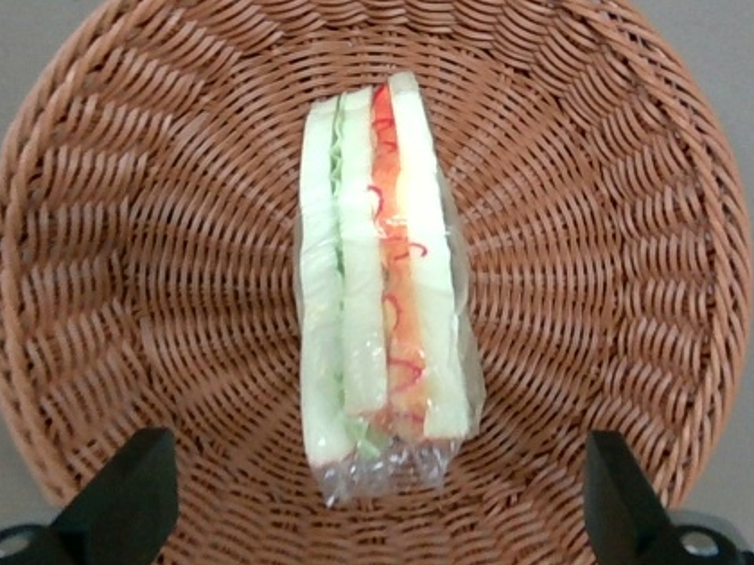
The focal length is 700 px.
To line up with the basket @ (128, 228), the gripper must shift left.
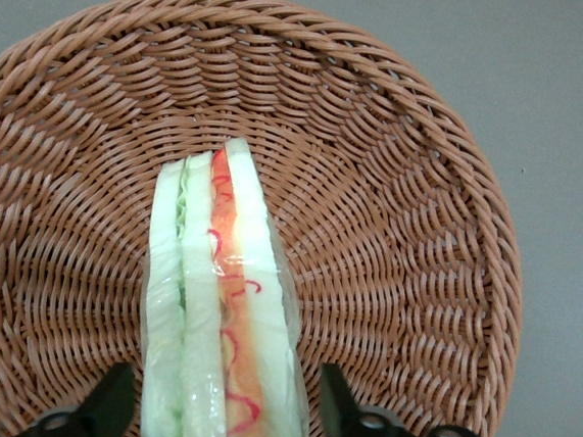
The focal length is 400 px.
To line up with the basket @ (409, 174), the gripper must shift right.
